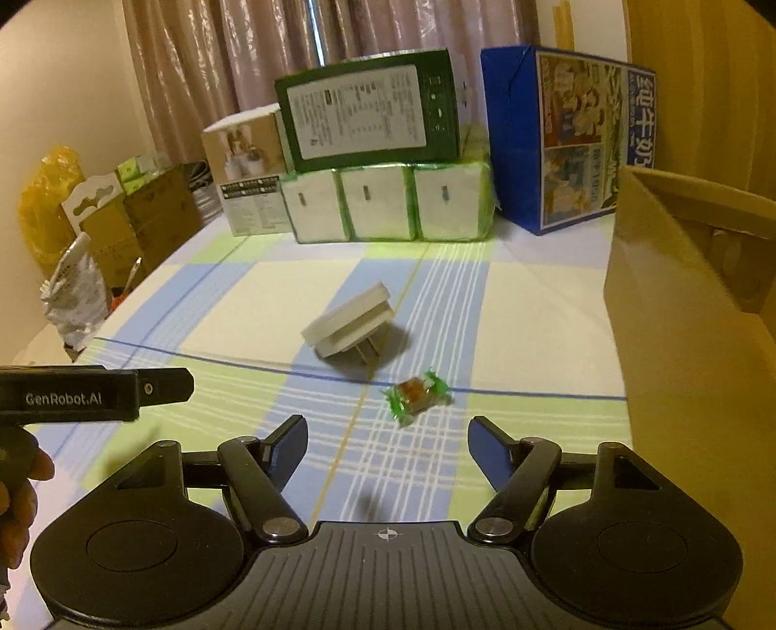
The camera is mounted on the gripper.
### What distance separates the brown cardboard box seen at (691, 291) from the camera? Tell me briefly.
Depth: 12.3 cm.

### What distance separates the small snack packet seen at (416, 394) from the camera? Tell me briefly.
Depth: 24.0 cm.

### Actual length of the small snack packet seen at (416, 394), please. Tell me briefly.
4.1 cm end to end.

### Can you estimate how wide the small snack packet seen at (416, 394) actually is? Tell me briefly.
About 2.3 cm, judging by the image.

